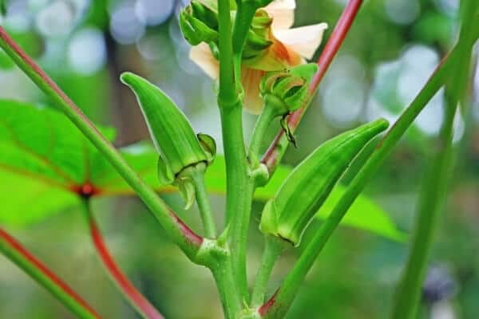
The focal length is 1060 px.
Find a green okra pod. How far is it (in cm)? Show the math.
Pixel: (172, 136)
Edge pixels: (130, 72), (192, 200)
Span in the image = √((192 − 130)² + (200 − 72)²) = 142 px
True span ≈ 7.0 cm
Distance = focal length × true span / span in the image = 1060 × 7.0 / 142 = 52.3 cm
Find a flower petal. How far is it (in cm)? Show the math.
Pixel: (302, 38)
Edge pixels: (277, 38), (322, 38)
Span in the image = 322 − 277 = 45 px
True span ≈ 2.4 cm
Distance = focal length × true span / span in the image = 1060 × 2.4 / 45 = 56.5 cm
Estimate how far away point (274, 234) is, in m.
0.521
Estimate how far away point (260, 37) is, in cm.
55.0
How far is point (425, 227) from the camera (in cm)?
57.2
